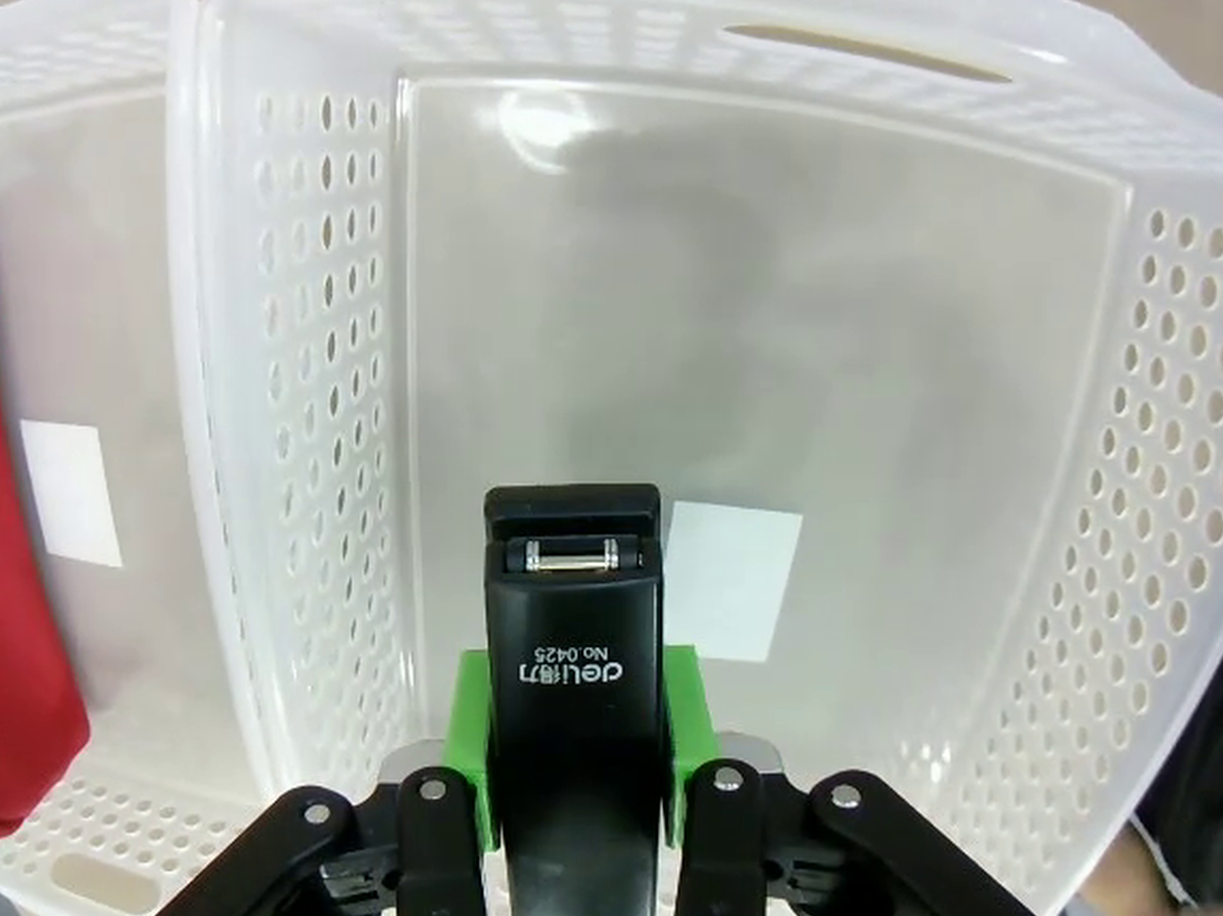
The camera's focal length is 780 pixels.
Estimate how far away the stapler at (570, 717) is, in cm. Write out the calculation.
Real size: about 2.7 cm
Opposite edges: (492, 719), (666, 715)
Apparent size = sqrt((666 - 492)^2 + (719 - 715)^2) = 174 px
Distance = focal length * real size / apparent size = 780 * 2.7 / 174 = 12.1 cm
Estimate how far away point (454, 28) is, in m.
0.124
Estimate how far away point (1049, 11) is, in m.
0.083
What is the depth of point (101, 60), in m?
0.133
